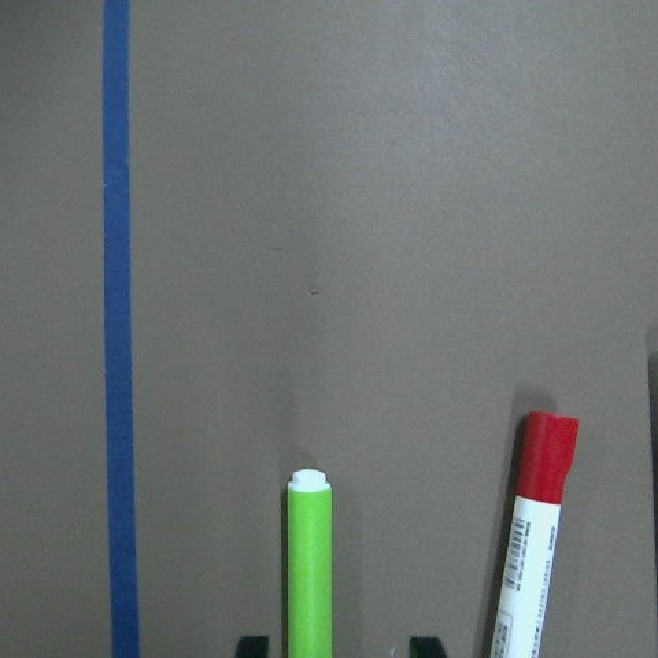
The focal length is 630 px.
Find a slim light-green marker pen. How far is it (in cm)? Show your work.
Position in the image: (309, 569)
Endpoints: (287, 563), (332, 563)
Size in the image = 332 − 287 = 45 px
Actual size ≈ 1.6 cm
Depth = focal length × actual size ÷ size in the image = 630 × 1.6 ÷ 45 = 22.4 cm
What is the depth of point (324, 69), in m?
0.24
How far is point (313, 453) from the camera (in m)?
0.23
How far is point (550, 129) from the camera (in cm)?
24.2
